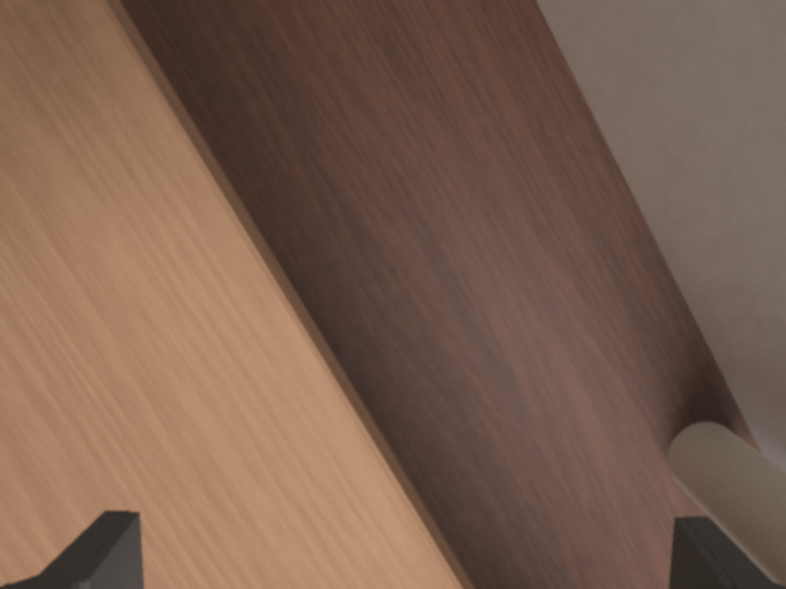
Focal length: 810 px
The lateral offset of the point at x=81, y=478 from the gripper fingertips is 12.0cm left.
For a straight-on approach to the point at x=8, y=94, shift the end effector 13.4cm left and 10.1cm up.
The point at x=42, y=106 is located 20.4cm from the end effector's fingertips.
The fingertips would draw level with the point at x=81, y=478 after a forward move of 13.0cm.
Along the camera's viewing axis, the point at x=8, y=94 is 27.0cm out.
